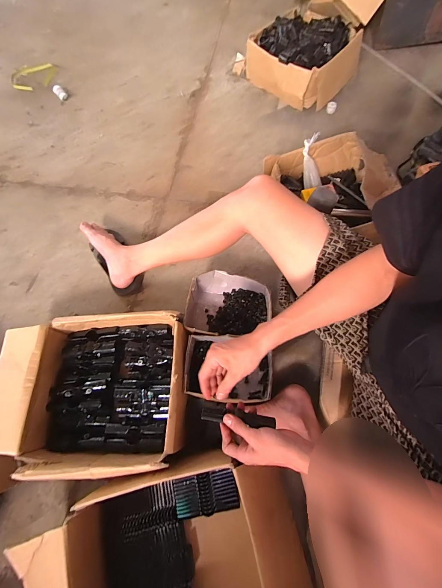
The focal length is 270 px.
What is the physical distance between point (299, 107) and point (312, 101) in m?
0.049

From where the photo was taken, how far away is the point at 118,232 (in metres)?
0.876

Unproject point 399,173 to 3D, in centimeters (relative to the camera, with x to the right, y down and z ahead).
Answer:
(57.4, -38.9, 88.1)

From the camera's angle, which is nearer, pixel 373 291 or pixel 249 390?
pixel 373 291

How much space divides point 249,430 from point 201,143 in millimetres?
972

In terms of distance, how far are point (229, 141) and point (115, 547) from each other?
3.833ft

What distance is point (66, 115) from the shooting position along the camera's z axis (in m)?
1.105

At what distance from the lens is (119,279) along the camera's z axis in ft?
2.501

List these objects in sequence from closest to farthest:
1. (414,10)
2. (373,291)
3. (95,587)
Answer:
(373,291)
(95,587)
(414,10)

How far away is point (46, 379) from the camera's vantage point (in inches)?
25.89

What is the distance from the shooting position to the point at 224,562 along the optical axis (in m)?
0.544

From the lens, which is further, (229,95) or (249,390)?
(229,95)

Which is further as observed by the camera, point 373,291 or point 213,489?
point 213,489

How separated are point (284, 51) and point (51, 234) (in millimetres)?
993

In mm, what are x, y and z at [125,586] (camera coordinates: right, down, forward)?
(-182, 560, 524)

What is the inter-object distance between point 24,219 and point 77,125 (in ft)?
1.476

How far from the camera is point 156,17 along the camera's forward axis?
4.311 feet

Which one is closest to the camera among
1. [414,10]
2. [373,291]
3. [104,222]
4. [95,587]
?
[373,291]

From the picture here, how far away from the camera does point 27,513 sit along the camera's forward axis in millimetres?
623

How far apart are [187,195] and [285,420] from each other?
0.737m

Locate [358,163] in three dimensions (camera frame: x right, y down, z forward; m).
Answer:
(0.430, -0.410, 0.862)

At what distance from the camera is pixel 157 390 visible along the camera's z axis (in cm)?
60.9

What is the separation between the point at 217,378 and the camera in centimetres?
50.3
